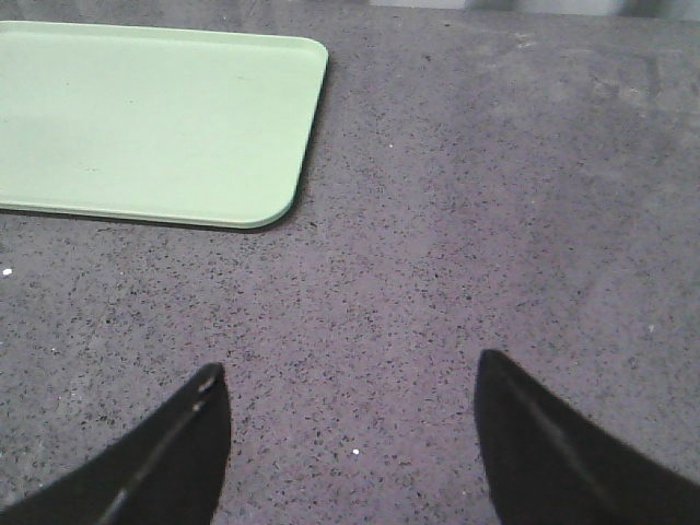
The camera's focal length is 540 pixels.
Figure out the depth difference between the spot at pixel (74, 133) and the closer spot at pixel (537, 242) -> 7.7 centimeters
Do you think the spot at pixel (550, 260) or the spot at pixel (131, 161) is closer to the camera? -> the spot at pixel (550, 260)
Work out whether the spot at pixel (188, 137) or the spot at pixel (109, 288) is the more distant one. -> the spot at pixel (188, 137)
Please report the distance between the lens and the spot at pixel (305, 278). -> 36.7 centimeters
